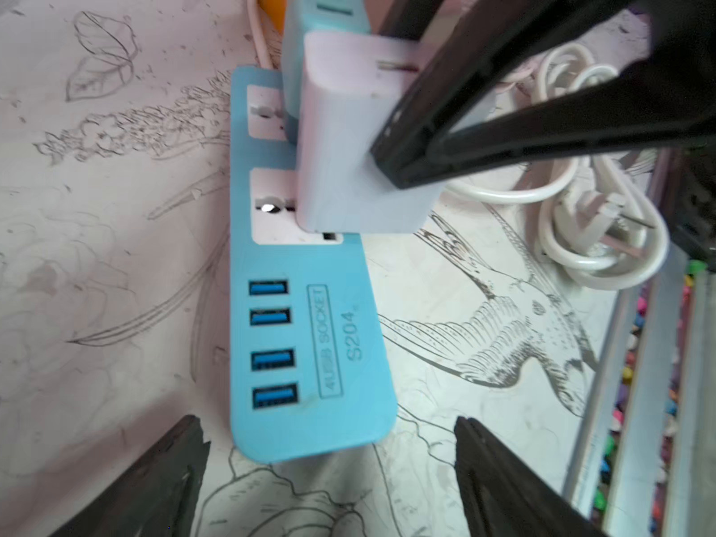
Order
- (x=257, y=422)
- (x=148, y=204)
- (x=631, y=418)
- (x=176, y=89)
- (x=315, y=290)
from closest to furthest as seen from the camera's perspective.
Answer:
(x=257, y=422) → (x=315, y=290) → (x=148, y=204) → (x=176, y=89) → (x=631, y=418)

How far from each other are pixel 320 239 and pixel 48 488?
118 mm

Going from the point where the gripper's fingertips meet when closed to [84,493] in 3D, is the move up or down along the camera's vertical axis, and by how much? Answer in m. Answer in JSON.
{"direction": "down", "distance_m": 0.021}

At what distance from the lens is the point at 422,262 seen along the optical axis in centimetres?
17.1

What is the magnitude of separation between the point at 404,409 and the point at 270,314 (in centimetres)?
7.8

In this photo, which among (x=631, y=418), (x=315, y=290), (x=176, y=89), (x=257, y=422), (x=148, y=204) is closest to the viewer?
(x=257, y=422)

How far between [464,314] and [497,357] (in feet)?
0.085

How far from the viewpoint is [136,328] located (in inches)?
4.46

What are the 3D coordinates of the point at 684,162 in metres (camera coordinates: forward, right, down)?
(0.284, 0.280, -0.086)

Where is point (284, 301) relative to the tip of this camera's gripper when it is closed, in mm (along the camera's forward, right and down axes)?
(5, -17, -38)

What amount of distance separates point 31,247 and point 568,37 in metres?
0.183

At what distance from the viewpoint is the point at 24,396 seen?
0.311 ft

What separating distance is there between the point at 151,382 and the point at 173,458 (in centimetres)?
4.4

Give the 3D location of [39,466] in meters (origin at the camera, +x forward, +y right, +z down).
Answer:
(0.091, -0.104, 0.061)

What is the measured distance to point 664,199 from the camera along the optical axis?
0.860 ft

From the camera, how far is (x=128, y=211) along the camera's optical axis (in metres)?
0.127

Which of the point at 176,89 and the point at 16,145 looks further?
the point at 176,89

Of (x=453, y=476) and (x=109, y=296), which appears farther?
(x=453, y=476)

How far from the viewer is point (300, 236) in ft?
0.369

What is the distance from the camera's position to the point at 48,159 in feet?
0.401

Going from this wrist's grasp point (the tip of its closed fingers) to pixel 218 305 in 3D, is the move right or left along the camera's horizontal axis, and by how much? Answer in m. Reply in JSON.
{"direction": "left", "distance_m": 0.053}

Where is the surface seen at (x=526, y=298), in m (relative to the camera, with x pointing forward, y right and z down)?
(0.187, 0.098, 0.016)

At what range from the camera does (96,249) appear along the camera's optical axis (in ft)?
0.385

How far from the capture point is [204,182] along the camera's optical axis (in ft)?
0.472

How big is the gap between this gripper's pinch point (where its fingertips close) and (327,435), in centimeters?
0.6

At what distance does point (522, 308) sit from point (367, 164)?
137mm

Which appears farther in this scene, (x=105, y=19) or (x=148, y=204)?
(x=105, y=19)
